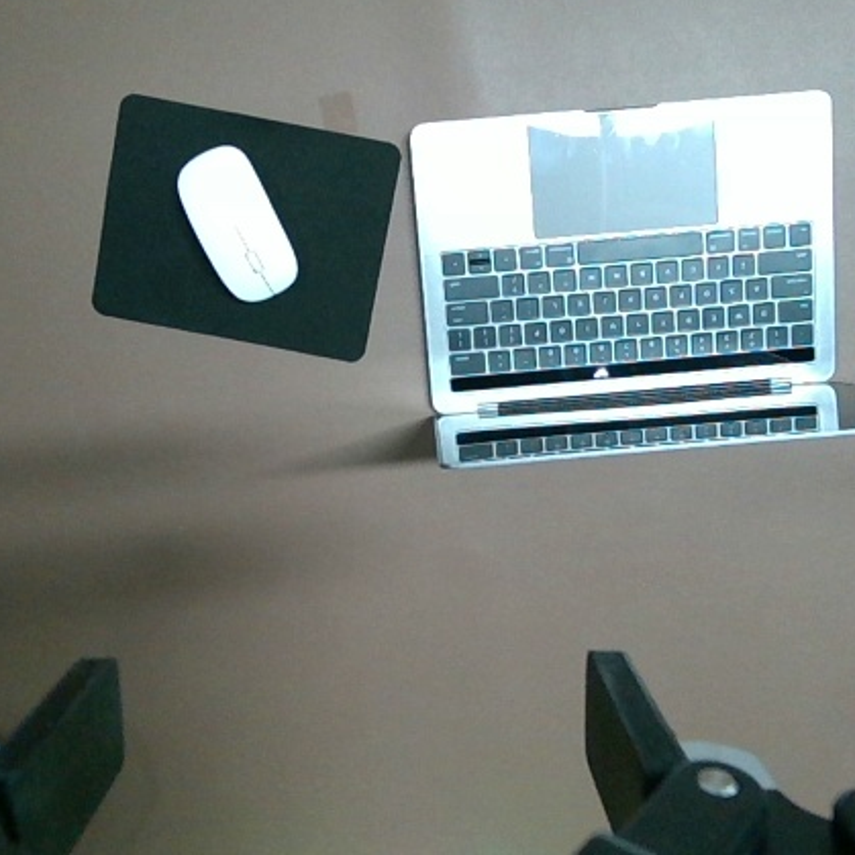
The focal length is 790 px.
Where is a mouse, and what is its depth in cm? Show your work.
Position in the image: (229, 211)
Endpoints: (201, 153), (272, 296)
Size in pixels = sqrt((272 - 201)^2 + (296 - 153)^2) = 160 px
Real size ≈ 11.1 cm
Depth = focal length * real size / size in pixels = 790 * 11.1 / 160 = 54.8 cm
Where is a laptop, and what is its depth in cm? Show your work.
Position in the image: (629, 264)
Endpoints: (422, 296), (833, 262)
Size in pixels = sqrt((833 - 422)^2 + (296 - 262)^2) = 412 px
Real size ≈ 30.2 cm
Depth = focal length * real size / size in pixels = 790 * 30.2 / 412 = 57.9 cm
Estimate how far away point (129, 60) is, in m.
0.56
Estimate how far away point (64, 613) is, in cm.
61.6
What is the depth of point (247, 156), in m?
0.57
